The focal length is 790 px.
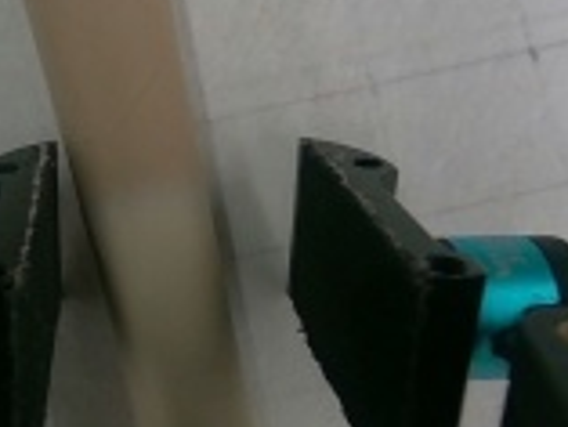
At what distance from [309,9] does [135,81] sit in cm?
3.7

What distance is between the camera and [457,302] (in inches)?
2.69

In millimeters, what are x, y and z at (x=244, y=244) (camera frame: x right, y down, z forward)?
(-6, 4, 110)

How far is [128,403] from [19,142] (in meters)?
0.04

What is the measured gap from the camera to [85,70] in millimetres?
86

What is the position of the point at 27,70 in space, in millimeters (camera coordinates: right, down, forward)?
(-35, -20, 105)

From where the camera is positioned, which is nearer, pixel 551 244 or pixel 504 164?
pixel 551 244

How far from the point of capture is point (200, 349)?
0.09 m

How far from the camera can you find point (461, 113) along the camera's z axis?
11.8 centimetres

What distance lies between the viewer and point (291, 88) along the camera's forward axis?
113 millimetres

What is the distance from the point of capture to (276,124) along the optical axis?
0.11 m

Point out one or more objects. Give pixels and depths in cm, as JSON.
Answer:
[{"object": "handle", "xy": [92, 16], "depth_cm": 8.6}]

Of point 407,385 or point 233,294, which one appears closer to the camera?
point 407,385

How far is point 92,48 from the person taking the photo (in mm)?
86

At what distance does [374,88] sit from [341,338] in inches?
1.72

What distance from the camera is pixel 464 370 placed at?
0.07 meters
